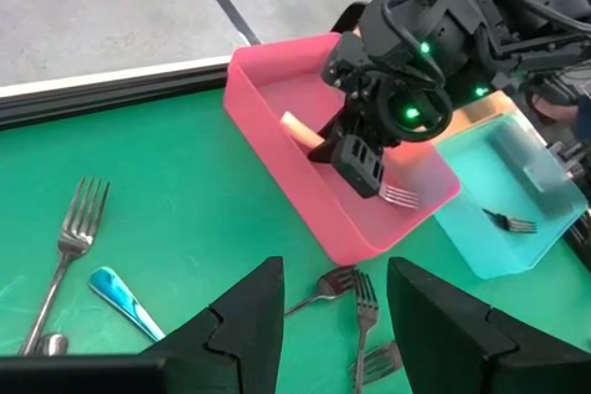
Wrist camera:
Compared to the pink rectangular bin at 338,215, is the thin dark fork at 87,206 more to the left or to the right in this photo? left
Does the gripper overshoot the pink rectangular bin at 338,215 with its fingertips when it advances 21 cm in its pointing direction? Return a boolean. false
